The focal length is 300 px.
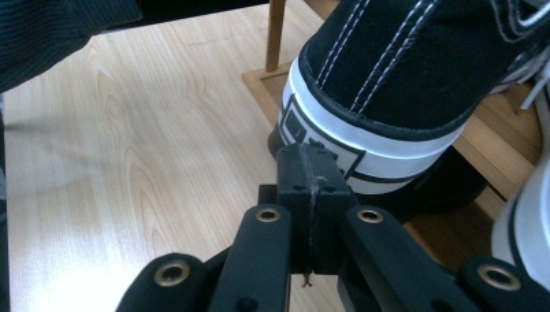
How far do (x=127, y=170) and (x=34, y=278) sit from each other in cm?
13.1

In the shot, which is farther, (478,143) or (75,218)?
(75,218)

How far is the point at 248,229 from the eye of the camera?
0.230 ft

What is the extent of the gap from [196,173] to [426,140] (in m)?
0.264

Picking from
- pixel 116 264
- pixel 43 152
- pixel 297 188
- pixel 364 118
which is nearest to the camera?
pixel 297 188

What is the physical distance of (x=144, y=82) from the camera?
0.425 metres

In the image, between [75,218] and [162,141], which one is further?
[162,141]

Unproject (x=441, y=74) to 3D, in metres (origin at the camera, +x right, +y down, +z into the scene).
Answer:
(0.072, -0.035, 0.129)

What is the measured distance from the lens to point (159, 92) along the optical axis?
417 mm

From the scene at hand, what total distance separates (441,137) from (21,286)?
0.353 metres

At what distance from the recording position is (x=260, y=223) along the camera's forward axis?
72mm

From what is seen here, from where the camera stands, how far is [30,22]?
0.189 meters

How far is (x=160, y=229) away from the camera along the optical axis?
0.305m

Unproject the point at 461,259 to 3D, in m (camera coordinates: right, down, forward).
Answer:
(0.201, 0.111, 0.319)

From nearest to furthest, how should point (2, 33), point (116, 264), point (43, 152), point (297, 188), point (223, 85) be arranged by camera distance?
point (297, 188) → point (2, 33) → point (116, 264) → point (43, 152) → point (223, 85)

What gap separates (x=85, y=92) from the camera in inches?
15.84

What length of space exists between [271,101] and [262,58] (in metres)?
0.112

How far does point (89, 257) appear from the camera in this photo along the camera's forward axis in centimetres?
28.1

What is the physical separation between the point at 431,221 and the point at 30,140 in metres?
0.483

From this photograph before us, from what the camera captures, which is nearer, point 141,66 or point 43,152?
point 43,152

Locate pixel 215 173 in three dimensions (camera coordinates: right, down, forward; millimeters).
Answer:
(-70, 20, 351)

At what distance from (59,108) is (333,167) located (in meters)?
0.418

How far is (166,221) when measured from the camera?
0.311m
